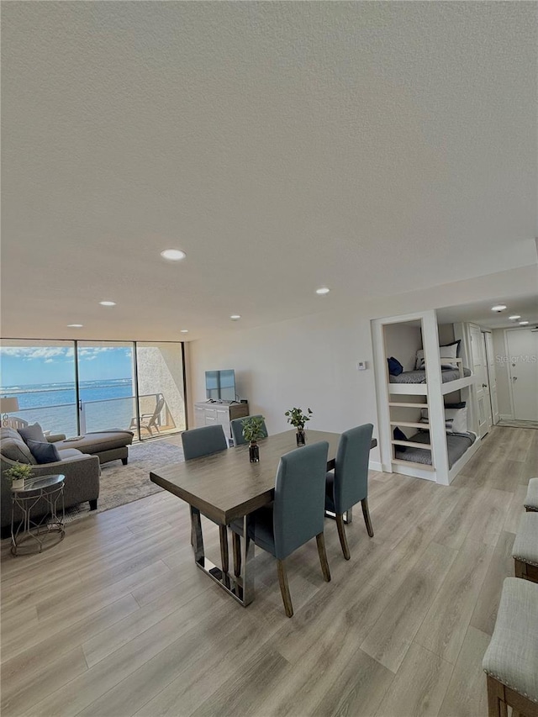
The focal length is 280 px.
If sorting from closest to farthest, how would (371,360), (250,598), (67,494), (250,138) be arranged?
(250,138)
(250,598)
(67,494)
(371,360)

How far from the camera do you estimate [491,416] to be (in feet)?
19.8

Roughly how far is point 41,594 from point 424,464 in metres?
3.96

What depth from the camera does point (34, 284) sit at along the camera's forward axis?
2525 mm

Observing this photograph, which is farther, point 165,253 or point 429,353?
point 429,353

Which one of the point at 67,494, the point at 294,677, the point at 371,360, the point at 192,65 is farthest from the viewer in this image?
the point at 371,360

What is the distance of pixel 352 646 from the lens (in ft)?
4.99

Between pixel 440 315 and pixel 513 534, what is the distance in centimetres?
266

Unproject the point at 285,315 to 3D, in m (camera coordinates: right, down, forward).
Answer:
(0.27, -0.72, 4.74)

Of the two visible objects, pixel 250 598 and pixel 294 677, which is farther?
pixel 250 598

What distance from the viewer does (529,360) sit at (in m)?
6.12

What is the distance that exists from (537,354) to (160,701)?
7.90 meters

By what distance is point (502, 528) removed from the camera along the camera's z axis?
2.51 m

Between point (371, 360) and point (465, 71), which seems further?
point (371, 360)

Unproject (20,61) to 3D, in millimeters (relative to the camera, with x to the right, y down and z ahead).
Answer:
(-671, -802, 768)

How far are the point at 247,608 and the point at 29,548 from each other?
221cm

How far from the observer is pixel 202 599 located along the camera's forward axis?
1895mm

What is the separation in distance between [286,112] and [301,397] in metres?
4.22

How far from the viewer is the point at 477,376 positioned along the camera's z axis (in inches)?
201

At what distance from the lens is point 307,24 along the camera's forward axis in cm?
73

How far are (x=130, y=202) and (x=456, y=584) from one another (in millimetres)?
3067

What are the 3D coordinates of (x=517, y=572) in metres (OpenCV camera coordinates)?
(1.30, 1.12, 1.49)

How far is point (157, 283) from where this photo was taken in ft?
8.95
